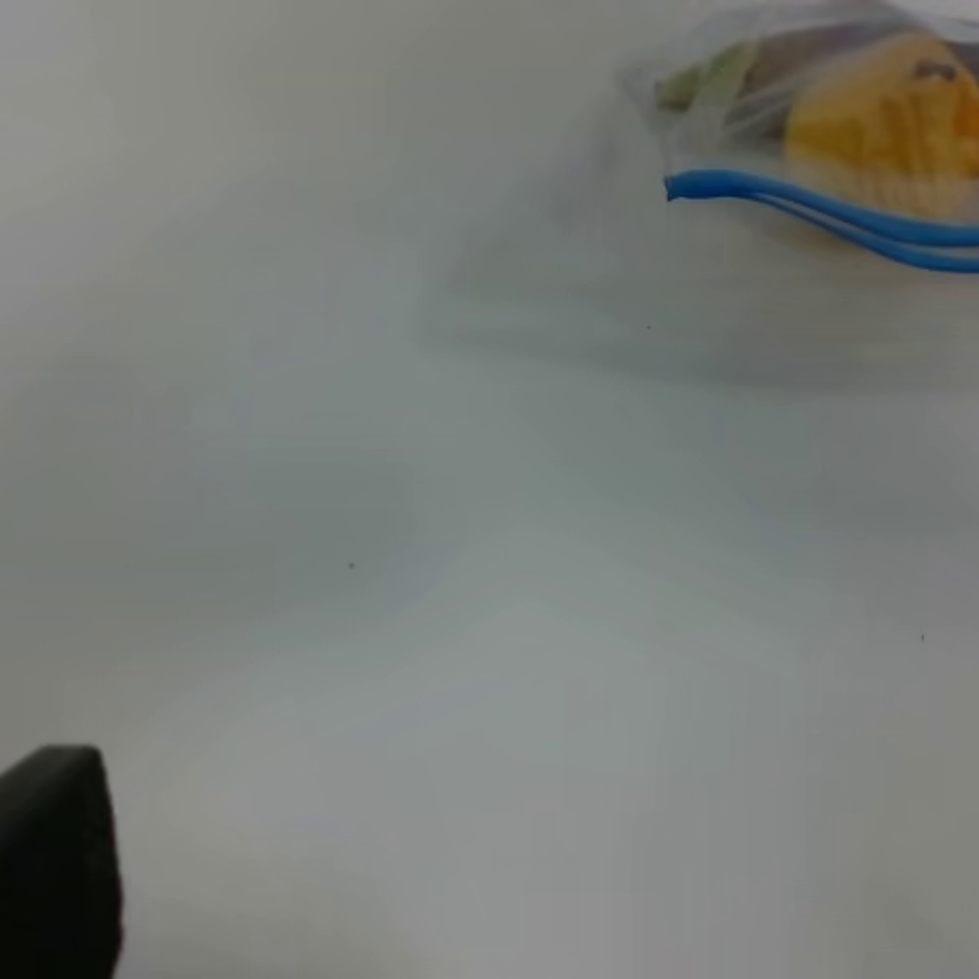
Query: The fruit at column 886, row 132 sits on which side of the fingers, left or right? Format: JSON
Result: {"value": "right"}
Query: Is the bag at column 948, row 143 leftward or rightward of the gripper? Format: JSON
Result: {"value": "right"}
Query: gripper pushed 20 centimeters where it points... still short of the fruit at column 886, row 132? Format: JSON
Result: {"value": true}
